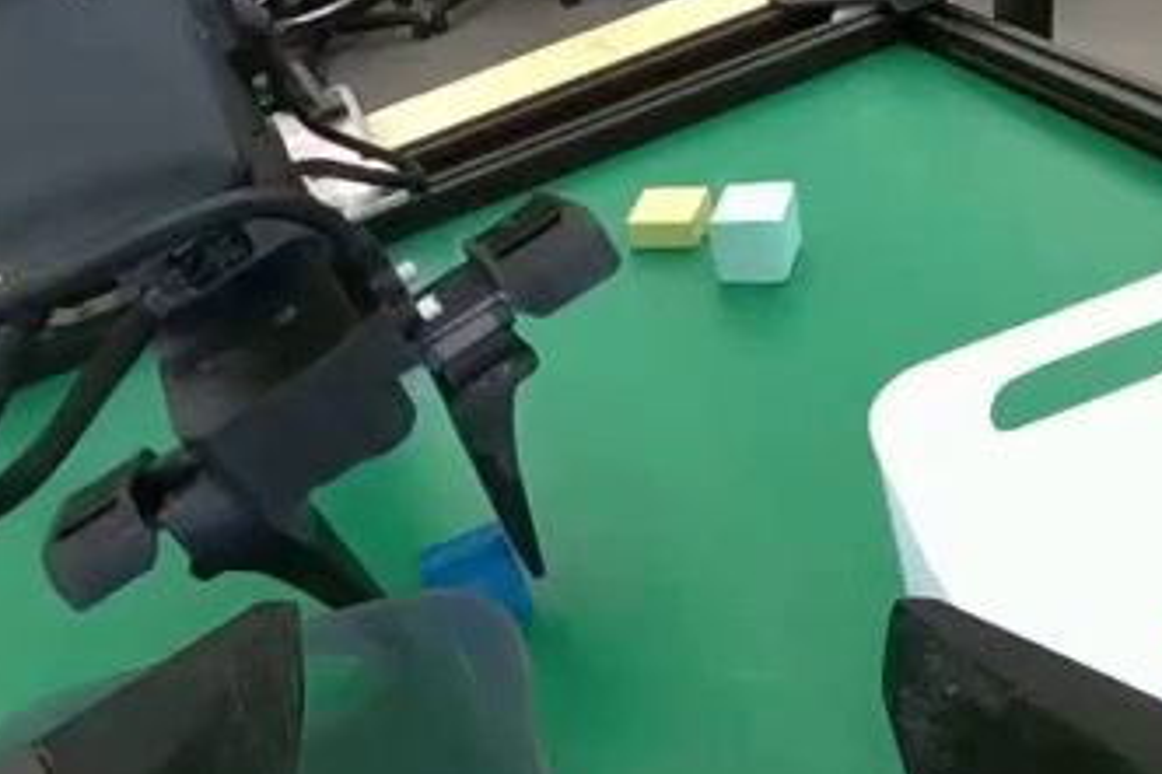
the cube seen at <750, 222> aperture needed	1.4 in
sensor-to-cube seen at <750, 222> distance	17.6 in
